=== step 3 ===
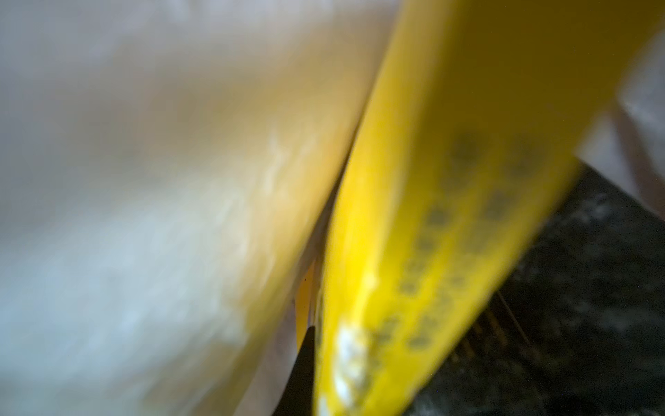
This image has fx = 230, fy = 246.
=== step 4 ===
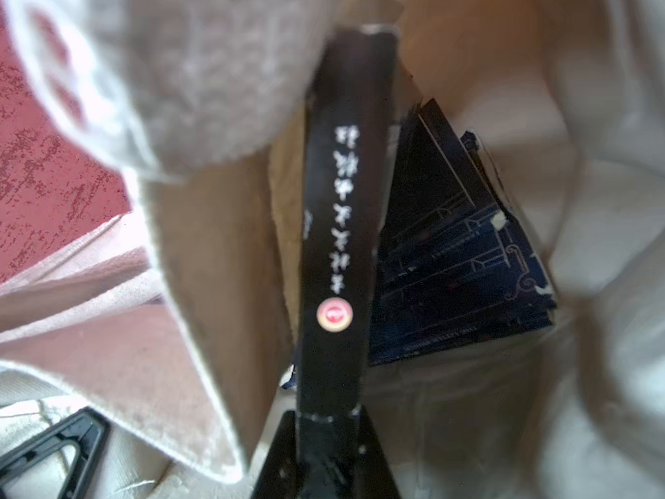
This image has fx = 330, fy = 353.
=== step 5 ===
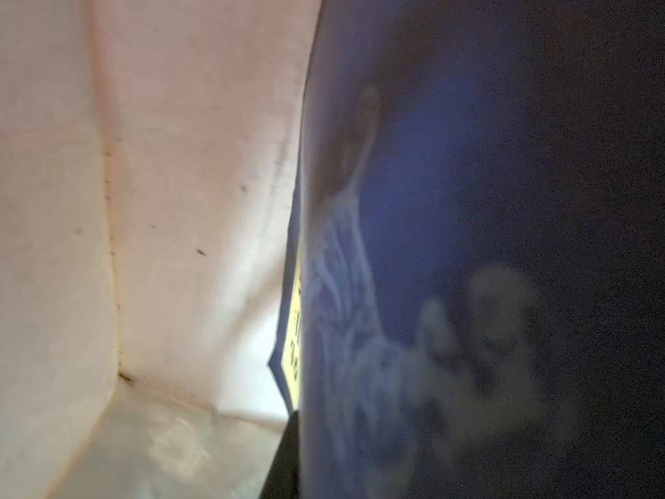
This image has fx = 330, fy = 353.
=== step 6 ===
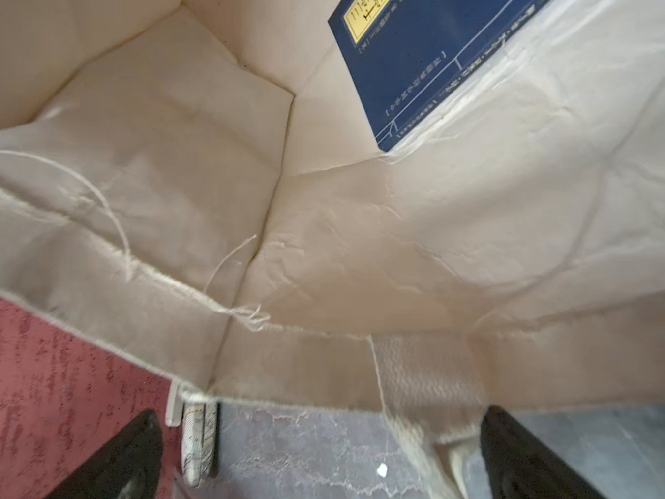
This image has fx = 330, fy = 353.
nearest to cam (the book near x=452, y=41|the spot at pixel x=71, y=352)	the book near x=452, y=41
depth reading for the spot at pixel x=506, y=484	0.088 meters
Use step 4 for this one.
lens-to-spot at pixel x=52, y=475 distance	0.151 meters
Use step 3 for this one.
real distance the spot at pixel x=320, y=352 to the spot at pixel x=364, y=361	0.014 meters
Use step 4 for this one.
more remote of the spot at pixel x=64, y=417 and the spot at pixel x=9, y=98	the spot at pixel x=9, y=98
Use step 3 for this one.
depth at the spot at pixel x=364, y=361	0.067 meters
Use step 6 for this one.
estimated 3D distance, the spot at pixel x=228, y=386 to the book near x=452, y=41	0.200 meters
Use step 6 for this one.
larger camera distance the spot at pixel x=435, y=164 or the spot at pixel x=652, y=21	the spot at pixel x=435, y=164
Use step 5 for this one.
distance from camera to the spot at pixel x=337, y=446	0.071 meters
